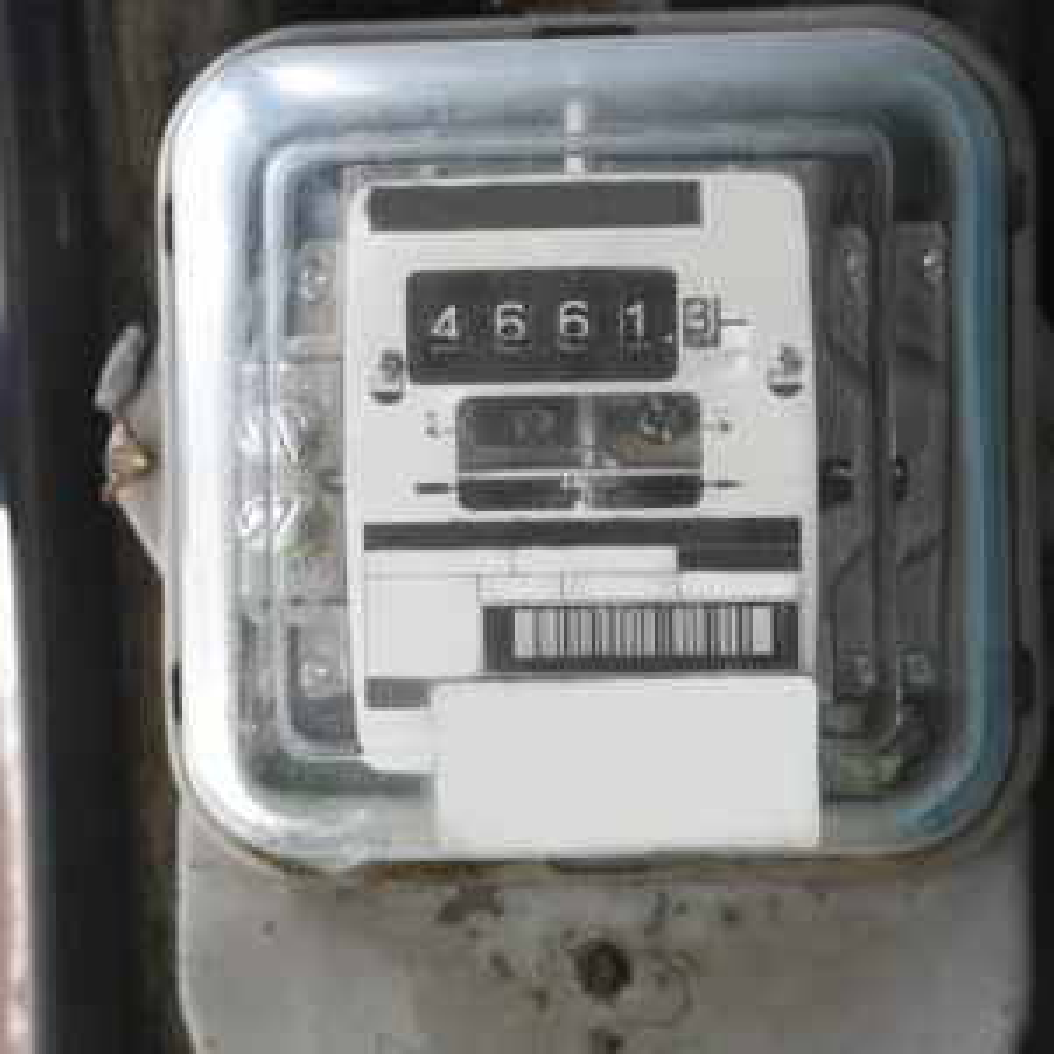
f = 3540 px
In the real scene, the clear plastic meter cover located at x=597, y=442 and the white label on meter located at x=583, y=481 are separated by 0.6 cm, point to point.
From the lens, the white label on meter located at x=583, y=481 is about 51.2 cm away.
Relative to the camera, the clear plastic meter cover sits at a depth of 51.3 cm.
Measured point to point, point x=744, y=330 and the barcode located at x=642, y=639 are 4.7 cm apart.
